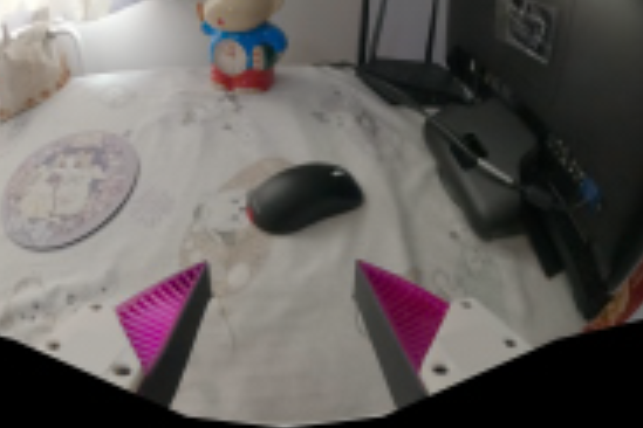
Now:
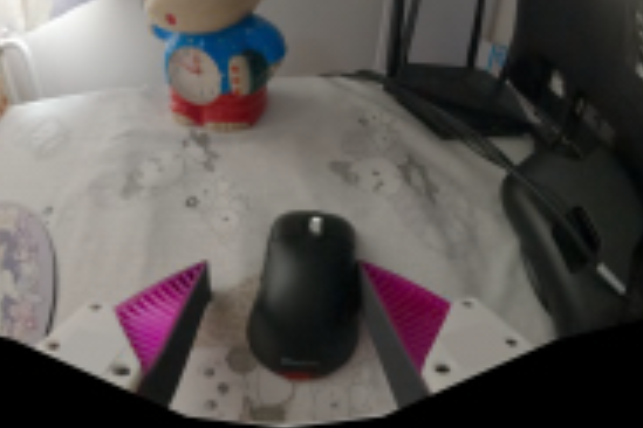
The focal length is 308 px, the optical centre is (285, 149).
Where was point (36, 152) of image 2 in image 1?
[110, 104]
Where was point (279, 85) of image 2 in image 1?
[283, 70]
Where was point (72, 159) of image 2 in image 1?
[142, 107]
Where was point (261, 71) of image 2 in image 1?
[272, 56]
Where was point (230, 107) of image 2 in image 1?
[251, 77]
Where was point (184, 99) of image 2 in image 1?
[221, 72]
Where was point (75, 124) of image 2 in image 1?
[139, 88]
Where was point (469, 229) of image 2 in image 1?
[397, 151]
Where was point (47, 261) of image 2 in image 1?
[130, 157]
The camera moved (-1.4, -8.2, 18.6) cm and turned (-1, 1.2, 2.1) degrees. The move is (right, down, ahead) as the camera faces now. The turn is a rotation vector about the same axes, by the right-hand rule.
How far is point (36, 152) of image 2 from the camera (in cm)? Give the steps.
Match in image 1: (110, 104)
Lens distortion: too large to triangulate
Estimated depth: about 29.0 cm
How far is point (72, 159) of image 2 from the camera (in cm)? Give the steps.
Match in image 1: (142, 107)
Lens distortion: too large to triangulate
Estimated depth: about 28.5 cm
